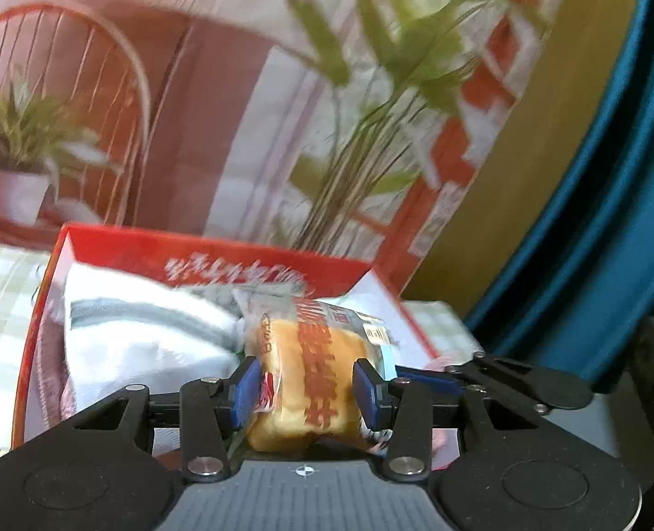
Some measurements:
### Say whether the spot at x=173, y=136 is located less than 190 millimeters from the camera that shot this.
No

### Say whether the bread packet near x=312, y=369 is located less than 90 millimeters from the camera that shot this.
No

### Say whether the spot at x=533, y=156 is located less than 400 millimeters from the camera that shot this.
No

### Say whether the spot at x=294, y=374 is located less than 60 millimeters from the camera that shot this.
No

